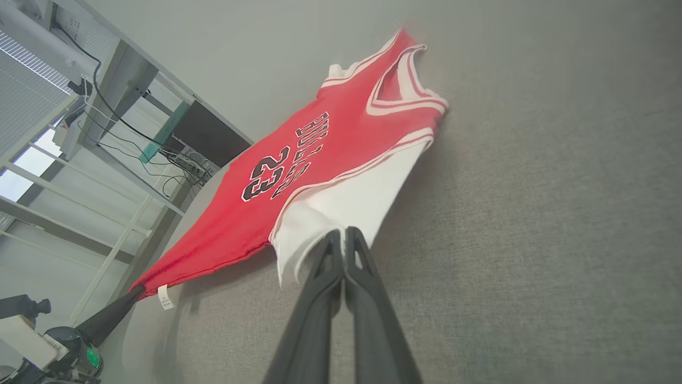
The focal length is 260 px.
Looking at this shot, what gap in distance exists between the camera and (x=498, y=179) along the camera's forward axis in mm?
161

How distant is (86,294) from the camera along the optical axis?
1731 millimetres

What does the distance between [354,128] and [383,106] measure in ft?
0.119

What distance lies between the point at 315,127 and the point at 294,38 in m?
0.498

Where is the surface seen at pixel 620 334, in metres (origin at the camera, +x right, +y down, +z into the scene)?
(0.119, 0.051, 0.105)

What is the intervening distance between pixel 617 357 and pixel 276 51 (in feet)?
2.829

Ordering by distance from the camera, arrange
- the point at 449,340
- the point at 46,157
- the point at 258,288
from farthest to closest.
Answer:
1. the point at 46,157
2. the point at 258,288
3. the point at 449,340

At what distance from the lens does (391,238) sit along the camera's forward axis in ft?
0.628

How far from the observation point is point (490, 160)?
170 mm

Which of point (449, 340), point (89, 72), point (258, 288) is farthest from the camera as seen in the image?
point (89, 72)

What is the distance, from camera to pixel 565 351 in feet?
0.375

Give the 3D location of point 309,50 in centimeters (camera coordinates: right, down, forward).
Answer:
(-8.5, -44.8, 71.2)

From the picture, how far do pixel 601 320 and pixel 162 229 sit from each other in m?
2.382

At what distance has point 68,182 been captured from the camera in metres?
1.673

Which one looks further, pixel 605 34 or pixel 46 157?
pixel 46 157

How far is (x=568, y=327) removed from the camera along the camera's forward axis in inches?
4.59

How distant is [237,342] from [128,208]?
2.224 m

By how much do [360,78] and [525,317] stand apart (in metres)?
0.331

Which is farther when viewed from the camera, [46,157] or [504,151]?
[46,157]

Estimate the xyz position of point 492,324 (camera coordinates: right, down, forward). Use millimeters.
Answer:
(80, 58, 136)

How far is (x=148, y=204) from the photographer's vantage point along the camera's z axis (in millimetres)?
2005

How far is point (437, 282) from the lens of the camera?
0.160 meters

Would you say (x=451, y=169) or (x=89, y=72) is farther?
(x=89, y=72)
